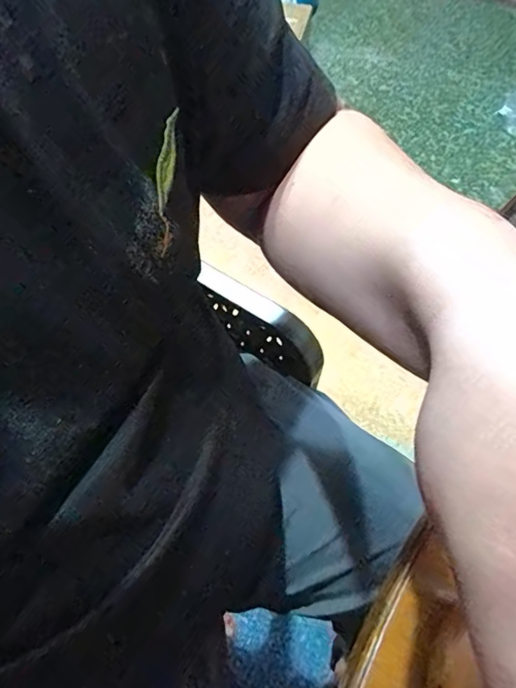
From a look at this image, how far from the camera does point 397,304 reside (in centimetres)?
19.1

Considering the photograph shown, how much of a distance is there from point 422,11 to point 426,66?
318 mm

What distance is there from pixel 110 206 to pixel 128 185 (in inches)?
0.49

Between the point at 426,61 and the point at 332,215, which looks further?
the point at 426,61

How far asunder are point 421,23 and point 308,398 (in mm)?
2566

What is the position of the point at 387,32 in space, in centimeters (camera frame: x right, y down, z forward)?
(64.6, -155.9, 239.4)

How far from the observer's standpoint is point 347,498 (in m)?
0.452

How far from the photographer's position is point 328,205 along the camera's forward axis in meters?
0.255

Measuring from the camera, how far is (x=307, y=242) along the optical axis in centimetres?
28.2

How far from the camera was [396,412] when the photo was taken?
1.157 metres

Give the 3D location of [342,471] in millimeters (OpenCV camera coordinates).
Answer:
(81, 123, 461)

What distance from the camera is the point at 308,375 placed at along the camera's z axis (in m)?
0.524

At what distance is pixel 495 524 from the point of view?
111 millimetres

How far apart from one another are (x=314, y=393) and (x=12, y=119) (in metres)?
0.397

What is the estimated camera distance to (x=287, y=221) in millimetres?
304

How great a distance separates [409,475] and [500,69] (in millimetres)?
2262

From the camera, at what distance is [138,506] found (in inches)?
10.68

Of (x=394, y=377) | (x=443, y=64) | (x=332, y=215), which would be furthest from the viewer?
(x=443, y=64)

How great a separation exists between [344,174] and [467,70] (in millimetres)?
2370

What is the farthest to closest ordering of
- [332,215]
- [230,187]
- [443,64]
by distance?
1. [443,64]
2. [230,187]
3. [332,215]

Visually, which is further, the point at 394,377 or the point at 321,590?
the point at 394,377

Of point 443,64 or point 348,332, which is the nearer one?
point 348,332

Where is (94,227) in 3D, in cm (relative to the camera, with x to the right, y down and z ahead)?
(-7.0, -5.0, 20.6)
